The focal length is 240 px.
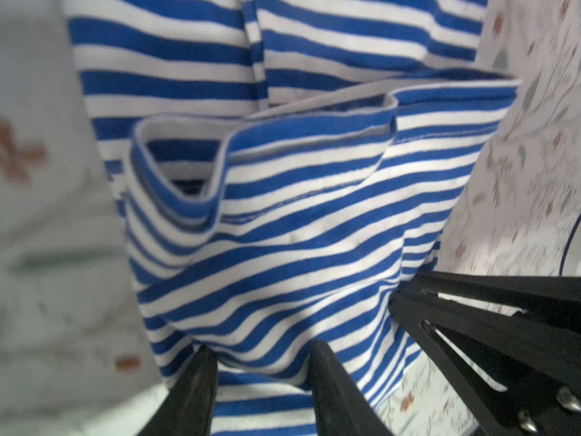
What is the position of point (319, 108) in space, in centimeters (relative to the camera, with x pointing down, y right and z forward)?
(-3.5, 0.9, 8.4)

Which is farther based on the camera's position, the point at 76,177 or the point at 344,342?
the point at 344,342

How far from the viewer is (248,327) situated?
0.286ft

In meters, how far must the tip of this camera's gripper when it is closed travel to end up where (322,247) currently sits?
0.045

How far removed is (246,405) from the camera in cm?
9.7

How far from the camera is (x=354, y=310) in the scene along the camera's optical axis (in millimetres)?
110

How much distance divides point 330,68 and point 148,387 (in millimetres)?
123

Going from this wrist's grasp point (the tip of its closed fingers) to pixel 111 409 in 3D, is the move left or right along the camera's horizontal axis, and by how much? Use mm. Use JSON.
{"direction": "left", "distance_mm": 50}

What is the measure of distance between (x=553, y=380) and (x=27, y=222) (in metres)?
0.179

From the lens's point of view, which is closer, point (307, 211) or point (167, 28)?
point (167, 28)

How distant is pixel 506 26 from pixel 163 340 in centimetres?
22.9

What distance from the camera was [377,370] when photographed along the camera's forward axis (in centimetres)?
12.8

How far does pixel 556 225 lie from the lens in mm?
290

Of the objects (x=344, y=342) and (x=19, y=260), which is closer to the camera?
(x=19, y=260)

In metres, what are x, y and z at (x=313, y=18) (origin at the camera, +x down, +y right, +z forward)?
(-0.062, 0.007, 0.081)

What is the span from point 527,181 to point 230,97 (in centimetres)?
26.3

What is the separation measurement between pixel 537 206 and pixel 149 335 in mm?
328

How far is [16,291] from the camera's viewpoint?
0.058 m

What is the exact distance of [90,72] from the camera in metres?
0.056

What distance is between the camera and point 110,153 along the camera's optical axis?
6.2 centimetres

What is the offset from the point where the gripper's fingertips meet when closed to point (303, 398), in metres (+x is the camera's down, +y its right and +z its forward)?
(0.021, 0.015, 0.011)

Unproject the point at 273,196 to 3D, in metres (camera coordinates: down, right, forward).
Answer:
(-0.007, -0.006, 0.080)

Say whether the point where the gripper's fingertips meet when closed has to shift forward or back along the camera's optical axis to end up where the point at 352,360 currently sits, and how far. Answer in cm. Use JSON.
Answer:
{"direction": "forward", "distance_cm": 1.8}

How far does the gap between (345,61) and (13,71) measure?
0.095 m

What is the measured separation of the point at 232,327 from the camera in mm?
84

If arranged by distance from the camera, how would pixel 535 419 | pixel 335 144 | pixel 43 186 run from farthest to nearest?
pixel 535 419 > pixel 335 144 > pixel 43 186

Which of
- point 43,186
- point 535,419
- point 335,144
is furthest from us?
point 535,419
